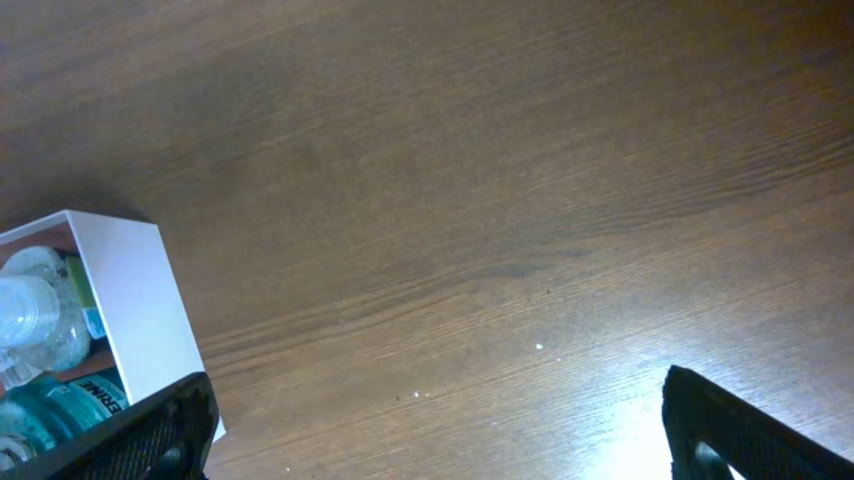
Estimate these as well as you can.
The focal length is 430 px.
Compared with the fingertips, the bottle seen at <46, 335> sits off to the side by 22.8 cm to the left.
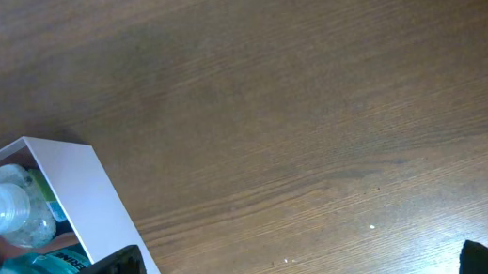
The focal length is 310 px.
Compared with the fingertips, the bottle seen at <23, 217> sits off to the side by 22.8 cm to the left.
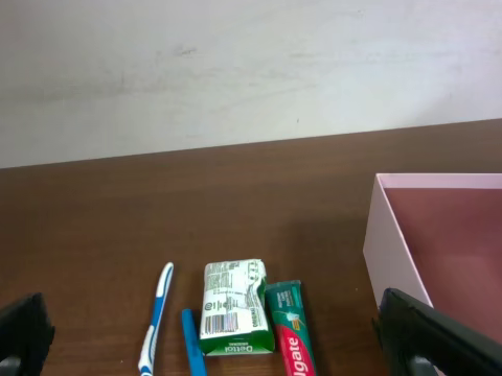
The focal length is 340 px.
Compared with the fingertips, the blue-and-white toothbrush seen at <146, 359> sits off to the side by 5.2 cm to the left.
